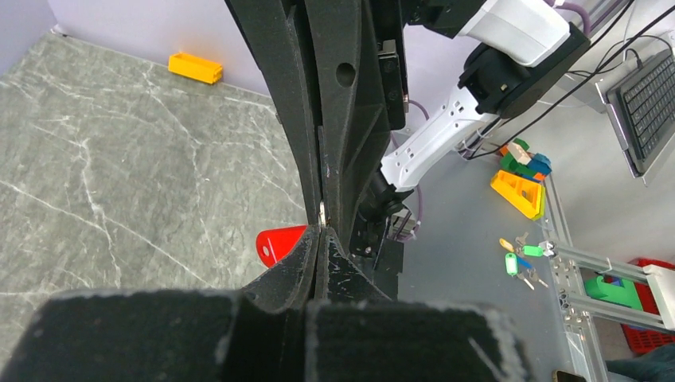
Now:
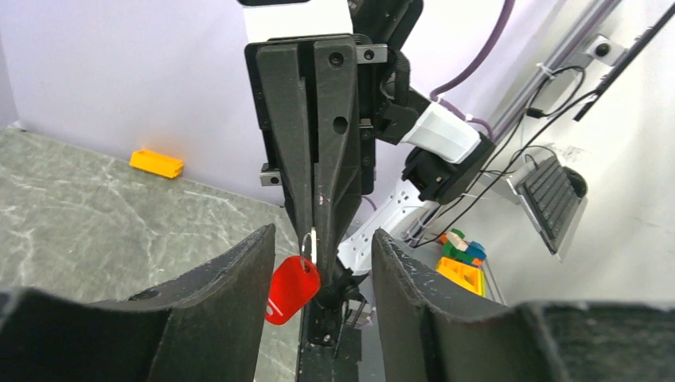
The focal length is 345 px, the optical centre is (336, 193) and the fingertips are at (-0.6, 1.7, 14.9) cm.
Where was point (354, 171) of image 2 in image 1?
[378, 110]
